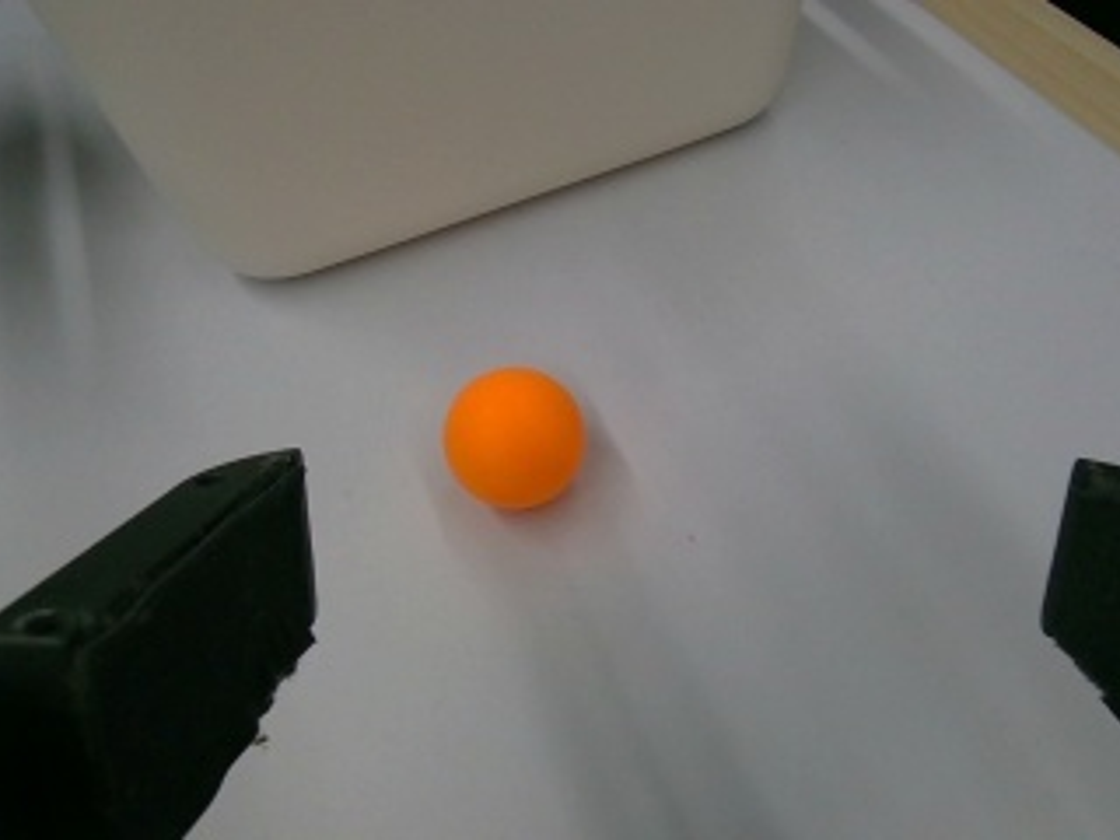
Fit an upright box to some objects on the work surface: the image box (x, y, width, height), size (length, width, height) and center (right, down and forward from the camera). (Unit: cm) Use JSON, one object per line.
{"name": "orange ball", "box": [444, 368, 140, 143], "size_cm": [3.6, 3.2, 3.7], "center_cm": [-1.2, 1.0, 21.8]}

